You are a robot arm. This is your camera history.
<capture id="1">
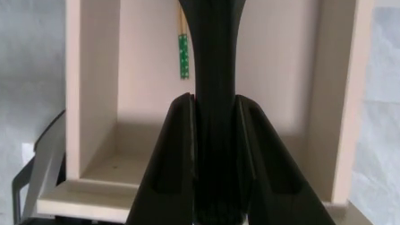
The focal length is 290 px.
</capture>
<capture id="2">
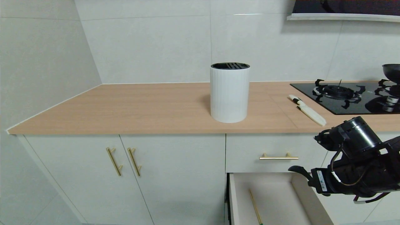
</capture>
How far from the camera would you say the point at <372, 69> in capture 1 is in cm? Roughly 80.7 cm.
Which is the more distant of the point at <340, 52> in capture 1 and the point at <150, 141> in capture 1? The point at <150, 141> in capture 1.
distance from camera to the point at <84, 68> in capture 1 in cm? Roughly 38.2 cm.
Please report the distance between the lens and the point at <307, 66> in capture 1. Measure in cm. Roughly 48.3 cm.
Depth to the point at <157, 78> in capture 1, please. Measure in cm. Roughly 51.4 cm.
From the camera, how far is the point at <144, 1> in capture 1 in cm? Roughly 49.9 cm.
